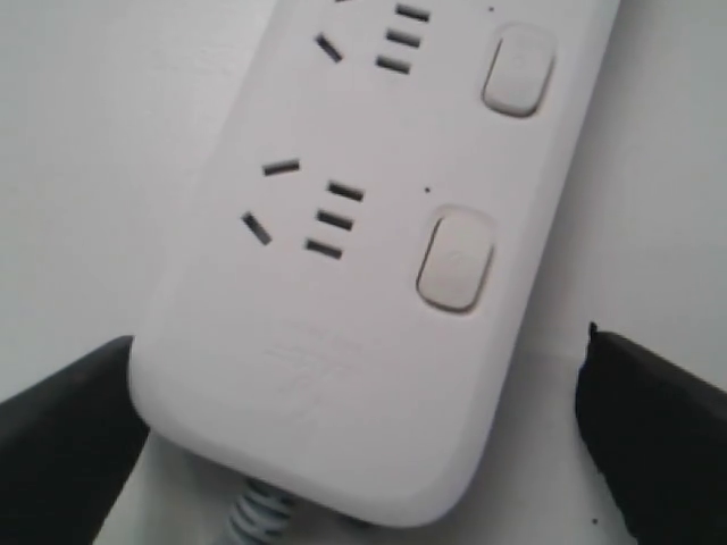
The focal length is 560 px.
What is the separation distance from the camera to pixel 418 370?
10.1 cm

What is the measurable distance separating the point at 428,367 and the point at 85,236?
0.315 ft

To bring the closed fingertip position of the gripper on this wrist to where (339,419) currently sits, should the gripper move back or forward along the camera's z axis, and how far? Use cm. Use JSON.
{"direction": "back", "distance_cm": 2.1}

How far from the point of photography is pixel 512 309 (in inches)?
4.18

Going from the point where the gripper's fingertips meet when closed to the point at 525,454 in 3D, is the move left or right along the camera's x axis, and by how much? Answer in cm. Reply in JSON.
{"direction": "right", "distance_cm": 3.6}

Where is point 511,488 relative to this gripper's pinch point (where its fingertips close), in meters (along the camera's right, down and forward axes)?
(0.032, 0.023, 0.007)

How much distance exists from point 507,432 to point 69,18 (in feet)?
0.522

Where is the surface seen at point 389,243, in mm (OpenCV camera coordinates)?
(5, -1, 105)

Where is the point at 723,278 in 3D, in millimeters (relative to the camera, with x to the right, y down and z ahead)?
(86, 7, 135)

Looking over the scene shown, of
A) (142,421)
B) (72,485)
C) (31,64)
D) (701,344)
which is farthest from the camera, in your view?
(31,64)

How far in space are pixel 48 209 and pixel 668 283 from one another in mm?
156

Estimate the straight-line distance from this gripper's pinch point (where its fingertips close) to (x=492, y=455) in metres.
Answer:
0.034

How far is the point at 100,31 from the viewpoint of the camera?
156mm

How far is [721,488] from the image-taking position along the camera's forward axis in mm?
74

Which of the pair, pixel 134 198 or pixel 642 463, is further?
pixel 134 198

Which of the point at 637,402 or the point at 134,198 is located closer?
the point at 637,402

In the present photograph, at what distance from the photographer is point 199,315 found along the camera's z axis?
0.103m

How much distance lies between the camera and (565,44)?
11.6cm

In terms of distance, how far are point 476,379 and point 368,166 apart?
1.77 inches

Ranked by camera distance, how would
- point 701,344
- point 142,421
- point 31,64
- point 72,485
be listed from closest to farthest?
1. point 72,485
2. point 142,421
3. point 701,344
4. point 31,64

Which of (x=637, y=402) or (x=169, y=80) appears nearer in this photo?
(x=637, y=402)

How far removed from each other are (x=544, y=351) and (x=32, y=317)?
0.413 feet

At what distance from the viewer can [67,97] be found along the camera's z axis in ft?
0.500

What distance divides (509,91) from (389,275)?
0.045m

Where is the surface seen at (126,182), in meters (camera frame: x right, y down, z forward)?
(-0.061, -0.017, 0.146)

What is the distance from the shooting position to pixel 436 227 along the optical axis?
0.106 metres

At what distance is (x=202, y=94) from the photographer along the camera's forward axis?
15.0cm
